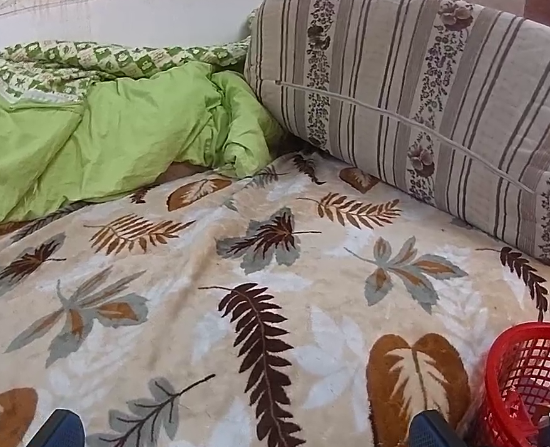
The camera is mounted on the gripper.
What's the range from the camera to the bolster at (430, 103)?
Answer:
56.2 cm from the camera.
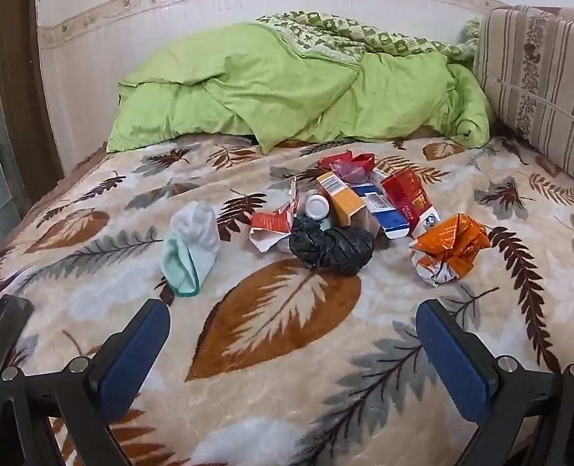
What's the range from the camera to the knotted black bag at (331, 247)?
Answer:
27.2 cm from the camera.
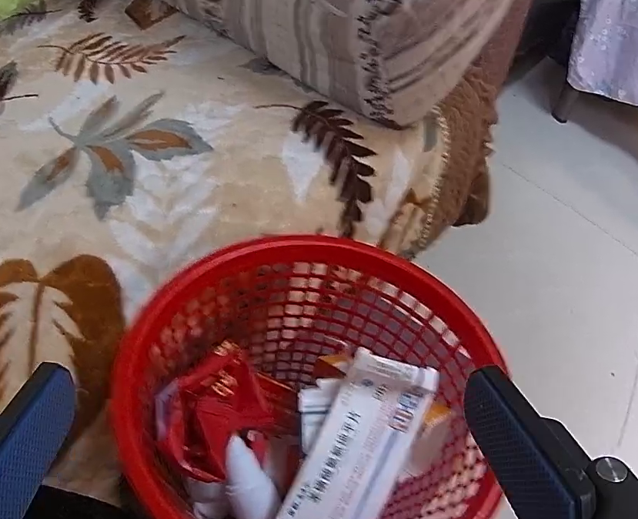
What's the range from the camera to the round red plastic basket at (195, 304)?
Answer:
26.4 cm from the camera.
